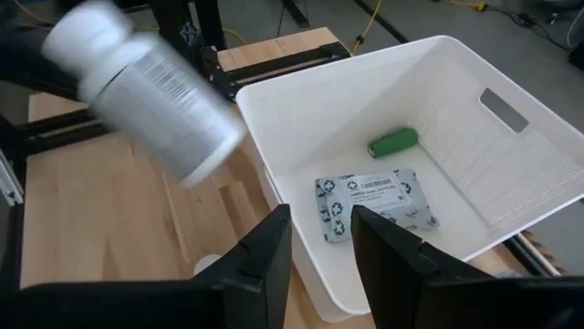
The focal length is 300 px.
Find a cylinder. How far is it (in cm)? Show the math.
Location: (393, 143)
Edges: (369, 152), (417, 133)
Span in the image = √((417 - 369)² + (152 - 133)²) = 52 px
Actual span ≈ 10.8 cm
Distance = focal length × actual span / span in the image = 300 × 10.8 / 52 = 62.3 cm
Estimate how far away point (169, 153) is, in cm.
21.3
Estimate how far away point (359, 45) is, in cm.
223.8
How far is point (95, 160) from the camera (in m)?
0.574
